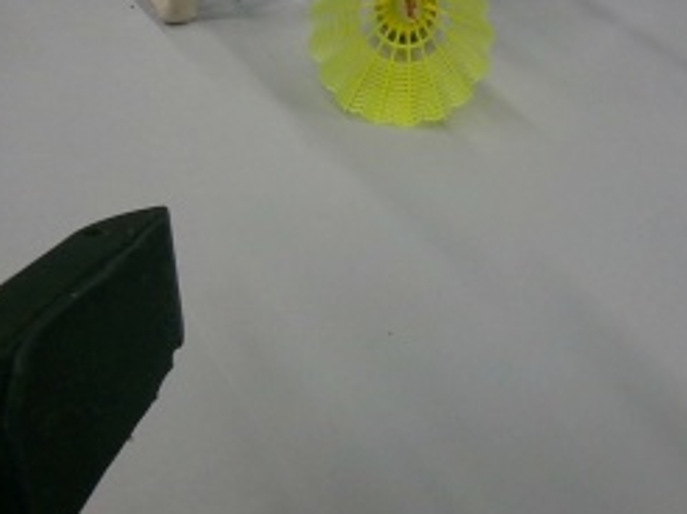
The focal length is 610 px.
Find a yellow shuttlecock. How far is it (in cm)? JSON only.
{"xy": [403, 34], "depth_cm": 22.2}
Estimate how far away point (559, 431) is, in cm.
15.5
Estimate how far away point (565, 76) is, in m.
0.269
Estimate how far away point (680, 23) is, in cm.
31.6
